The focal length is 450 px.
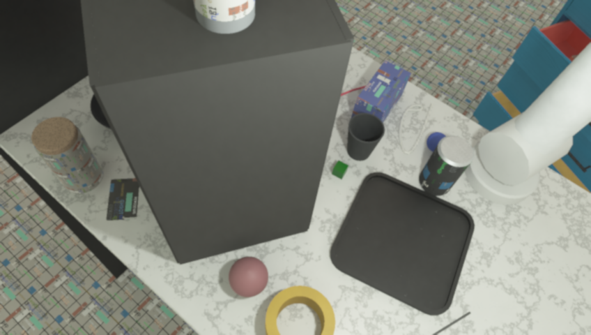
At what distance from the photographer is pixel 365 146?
0.857 meters

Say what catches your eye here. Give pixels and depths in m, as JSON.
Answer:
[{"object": "card", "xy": [123, 199], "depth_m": 0.841}, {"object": "cup", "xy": [364, 132], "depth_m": 0.919}, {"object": "box", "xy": [382, 91], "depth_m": 0.923}, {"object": "can", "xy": [446, 165], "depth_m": 0.798}]

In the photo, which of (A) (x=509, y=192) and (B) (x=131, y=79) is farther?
(A) (x=509, y=192)

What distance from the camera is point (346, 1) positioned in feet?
8.351

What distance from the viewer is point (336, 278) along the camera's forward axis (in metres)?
0.793

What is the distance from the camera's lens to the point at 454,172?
807mm

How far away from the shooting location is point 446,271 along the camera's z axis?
2.656ft

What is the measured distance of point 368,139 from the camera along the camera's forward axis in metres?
0.926

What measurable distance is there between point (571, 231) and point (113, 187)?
887 millimetres

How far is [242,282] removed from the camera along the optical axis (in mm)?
718

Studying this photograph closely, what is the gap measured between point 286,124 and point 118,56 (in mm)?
193

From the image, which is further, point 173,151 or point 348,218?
point 348,218

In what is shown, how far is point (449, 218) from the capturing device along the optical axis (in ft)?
2.835

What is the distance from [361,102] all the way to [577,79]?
0.382 meters

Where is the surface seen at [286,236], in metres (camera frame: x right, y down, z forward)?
(-0.017, 0.126, 0.823)

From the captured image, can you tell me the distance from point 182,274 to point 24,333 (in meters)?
1.147

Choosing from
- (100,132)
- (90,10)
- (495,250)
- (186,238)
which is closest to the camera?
(90,10)

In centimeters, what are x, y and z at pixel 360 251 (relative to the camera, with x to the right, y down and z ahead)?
(11.9, 15.3, 81.8)
